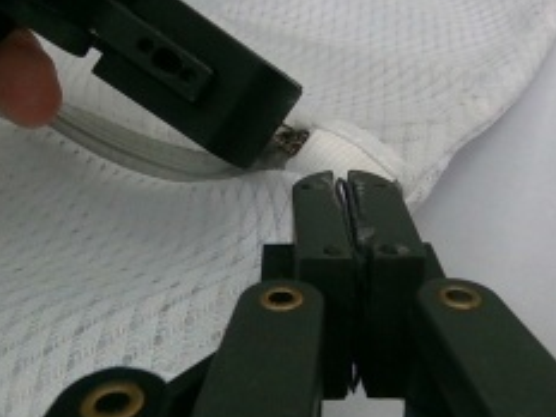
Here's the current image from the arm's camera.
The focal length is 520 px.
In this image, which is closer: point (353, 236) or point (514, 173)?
point (353, 236)
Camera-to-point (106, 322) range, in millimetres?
135mm
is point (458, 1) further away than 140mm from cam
yes
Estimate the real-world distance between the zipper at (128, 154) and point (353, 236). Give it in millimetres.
122mm
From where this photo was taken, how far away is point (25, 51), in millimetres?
124mm
